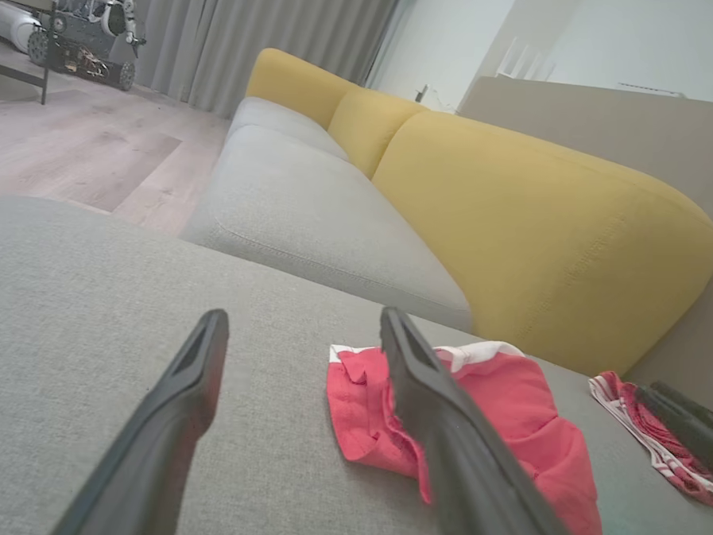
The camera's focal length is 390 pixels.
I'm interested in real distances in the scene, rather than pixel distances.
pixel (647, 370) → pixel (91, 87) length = 305.6 centimetres
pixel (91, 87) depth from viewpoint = 231.9 centimetres
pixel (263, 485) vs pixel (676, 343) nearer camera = pixel (263, 485)
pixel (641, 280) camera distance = 71.5 centimetres
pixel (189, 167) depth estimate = 180.4 centimetres
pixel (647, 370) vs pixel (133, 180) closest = pixel (647, 370)
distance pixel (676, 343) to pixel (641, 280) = 20.6 centimetres
